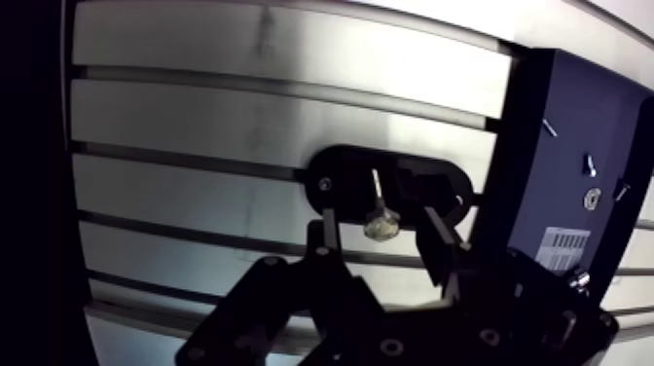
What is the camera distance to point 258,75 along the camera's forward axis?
7.84 inches

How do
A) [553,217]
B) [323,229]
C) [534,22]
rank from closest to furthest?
[323,229] → [534,22] → [553,217]

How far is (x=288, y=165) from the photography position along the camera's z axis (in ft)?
0.713

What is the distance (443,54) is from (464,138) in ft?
0.175

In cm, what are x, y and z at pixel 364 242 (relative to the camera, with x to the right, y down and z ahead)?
(3.3, 3.6, 23.7)

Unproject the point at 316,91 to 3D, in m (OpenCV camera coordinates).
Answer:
(0.002, -0.054, 0.210)

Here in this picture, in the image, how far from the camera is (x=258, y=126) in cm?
21.0

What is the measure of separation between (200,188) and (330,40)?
11.6 cm

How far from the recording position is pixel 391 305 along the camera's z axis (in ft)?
0.833

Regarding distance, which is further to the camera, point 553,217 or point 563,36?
point 553,217

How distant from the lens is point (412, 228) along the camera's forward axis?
0.215 metres

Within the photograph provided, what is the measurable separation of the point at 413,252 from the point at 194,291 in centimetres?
15.5

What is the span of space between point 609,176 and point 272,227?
0.252 metres

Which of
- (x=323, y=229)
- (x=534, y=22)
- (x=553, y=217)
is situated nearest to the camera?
(x=323, y=229)

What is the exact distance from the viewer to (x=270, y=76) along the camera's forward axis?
0.654 feet

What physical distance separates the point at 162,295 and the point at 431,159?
8.22 inches

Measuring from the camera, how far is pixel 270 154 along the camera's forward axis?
0.705 feet

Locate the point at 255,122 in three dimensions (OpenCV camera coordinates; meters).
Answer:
(-0.033, -0.037, 0.209)

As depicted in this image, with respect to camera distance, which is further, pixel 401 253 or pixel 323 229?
pixel 401 253

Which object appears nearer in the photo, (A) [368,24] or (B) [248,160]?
(A) [368,24]

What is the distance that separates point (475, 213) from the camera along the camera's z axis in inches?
9.12

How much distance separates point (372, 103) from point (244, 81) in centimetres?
7.5

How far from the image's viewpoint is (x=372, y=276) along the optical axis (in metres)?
0.245
